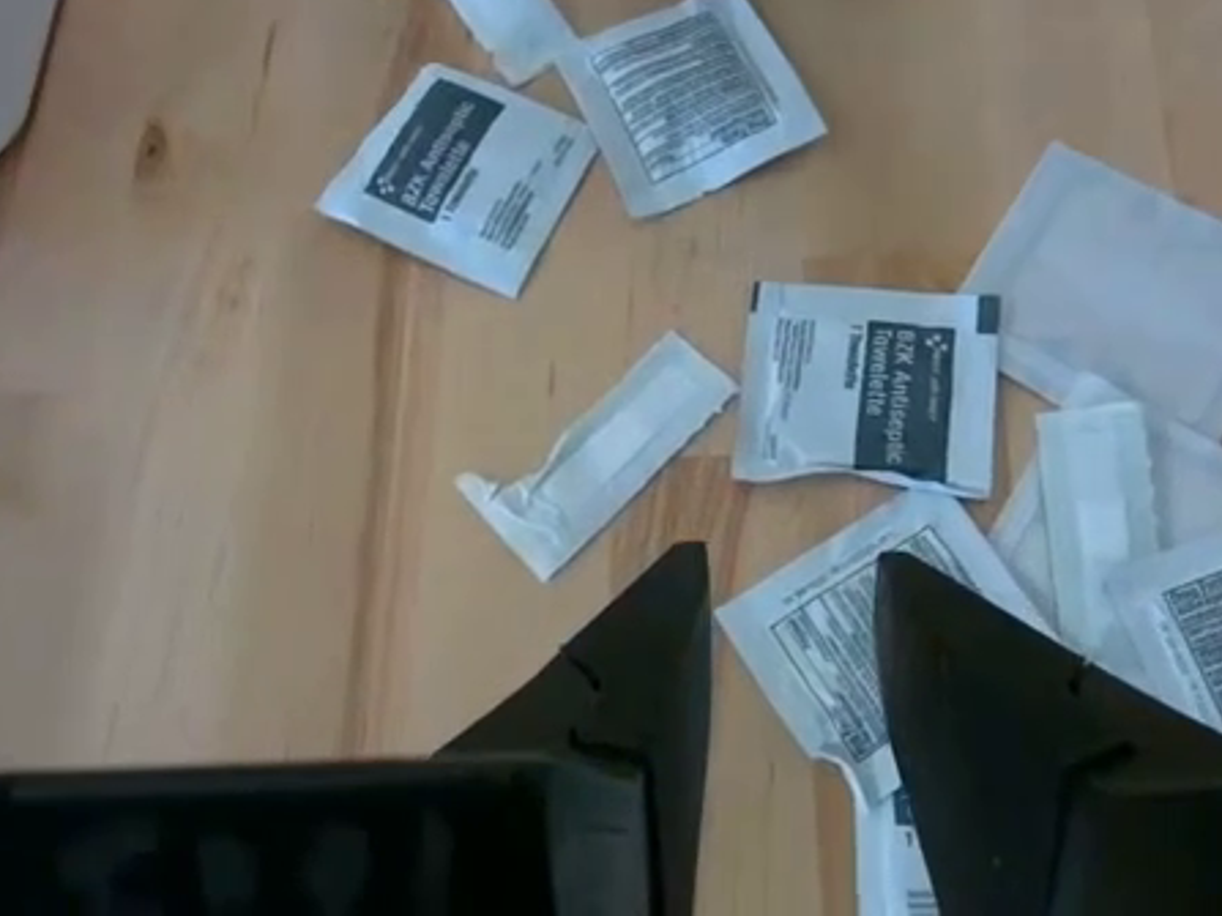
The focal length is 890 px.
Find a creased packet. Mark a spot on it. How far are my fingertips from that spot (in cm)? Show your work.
Where the fingertips would meet: pixel (803, 586), depth ≈ 11.0 cm
Creased packet: pixel (867, 406), depth ≈ 19.5 cm
Ahead = object depth − fingertip depth = 19.5 − 11.0 = 8.5 cm
Right of the fingertips ≈ 2.2 cm
Down from the fingertips ≈ -2.5 cm
Straight-line distance = √(ahead² + right² + down²) = √(8.5² + 2.2² + (-2.5)²) = 9.1 cm
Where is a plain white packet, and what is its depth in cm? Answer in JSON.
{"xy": [1141, 288], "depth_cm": 20.1}
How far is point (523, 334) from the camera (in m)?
0.209
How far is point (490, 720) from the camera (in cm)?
6.5
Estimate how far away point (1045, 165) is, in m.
0.211
